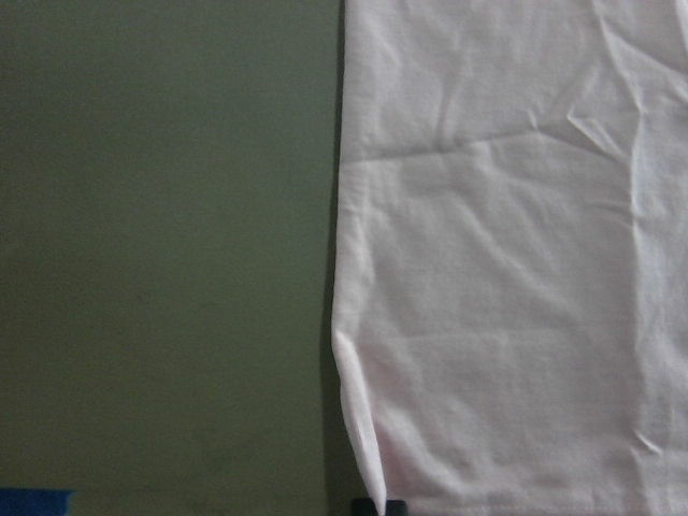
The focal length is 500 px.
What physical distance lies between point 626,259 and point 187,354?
152mm

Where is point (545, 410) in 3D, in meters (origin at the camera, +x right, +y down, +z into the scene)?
(0.068, 0.050, 0.168)

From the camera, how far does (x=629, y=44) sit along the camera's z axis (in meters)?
0.181

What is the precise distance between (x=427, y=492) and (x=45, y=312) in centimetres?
13.4

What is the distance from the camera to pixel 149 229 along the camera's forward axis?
0.161 meters

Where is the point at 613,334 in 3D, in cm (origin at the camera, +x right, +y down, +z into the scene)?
(9.2, 2.5, 17.2)

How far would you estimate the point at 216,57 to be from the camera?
167 mm

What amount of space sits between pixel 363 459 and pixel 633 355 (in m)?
0.099

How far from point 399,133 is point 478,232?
43 millimetres

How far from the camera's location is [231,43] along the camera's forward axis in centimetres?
16.8

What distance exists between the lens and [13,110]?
159mm

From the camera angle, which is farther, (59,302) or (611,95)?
(611,95)

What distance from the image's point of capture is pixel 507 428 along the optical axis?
16.6cm

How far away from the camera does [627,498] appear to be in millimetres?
168

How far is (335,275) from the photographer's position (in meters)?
0.165

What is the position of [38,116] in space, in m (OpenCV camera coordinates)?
(-0.098, -0.046, 0.160)

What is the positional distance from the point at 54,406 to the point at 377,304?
10.6cm

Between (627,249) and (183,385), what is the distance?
157 mm

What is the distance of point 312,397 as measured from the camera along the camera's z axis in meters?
0.161
